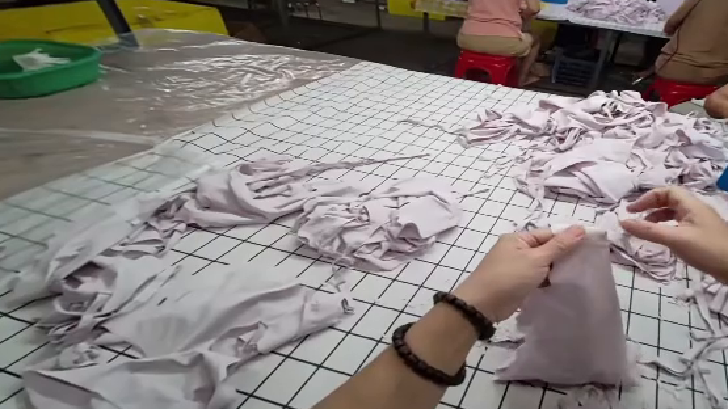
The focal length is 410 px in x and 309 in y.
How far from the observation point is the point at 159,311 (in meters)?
0.584

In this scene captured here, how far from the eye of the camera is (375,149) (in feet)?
2.879

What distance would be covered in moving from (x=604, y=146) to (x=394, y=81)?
667 mm

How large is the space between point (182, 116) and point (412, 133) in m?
0.474

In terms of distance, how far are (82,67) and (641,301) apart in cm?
134.3

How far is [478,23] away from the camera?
2015 mm

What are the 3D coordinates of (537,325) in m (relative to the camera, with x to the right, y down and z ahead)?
(0.155, 0.153, 0.372)

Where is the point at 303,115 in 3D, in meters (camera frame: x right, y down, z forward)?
(-0.127, -0.267, 1.021)

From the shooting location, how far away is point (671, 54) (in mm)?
1627

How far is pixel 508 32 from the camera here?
78.49 inches

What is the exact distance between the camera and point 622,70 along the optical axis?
2842 mm

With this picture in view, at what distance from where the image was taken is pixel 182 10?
6.453 ft

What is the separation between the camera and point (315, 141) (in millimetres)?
924

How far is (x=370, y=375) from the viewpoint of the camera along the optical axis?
1.050ft

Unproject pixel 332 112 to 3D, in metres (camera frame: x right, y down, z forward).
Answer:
(-0.069, -0.282, 1.028)
